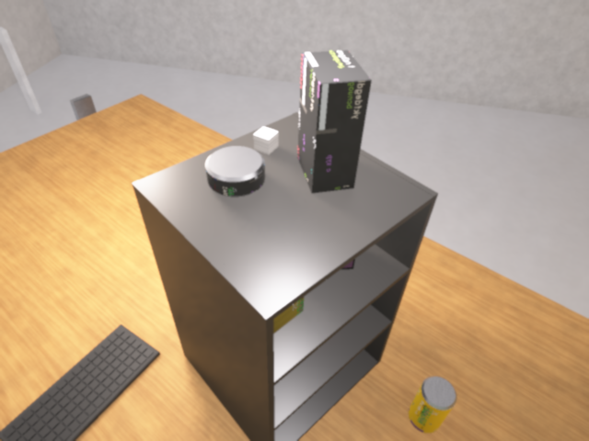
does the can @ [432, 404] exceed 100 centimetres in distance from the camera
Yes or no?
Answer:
no
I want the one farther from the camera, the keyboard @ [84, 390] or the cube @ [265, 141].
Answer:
the keyboard
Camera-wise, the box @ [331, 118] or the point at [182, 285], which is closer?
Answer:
the box @ [331, 118]
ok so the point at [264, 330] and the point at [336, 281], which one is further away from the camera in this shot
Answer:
the point at [336, 281]
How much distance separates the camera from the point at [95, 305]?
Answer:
104.8 centimetres
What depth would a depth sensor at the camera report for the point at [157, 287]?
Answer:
109.4 centimetres
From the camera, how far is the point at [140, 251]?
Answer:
118.3 centimetres
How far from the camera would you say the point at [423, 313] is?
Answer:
105.8 centimetres
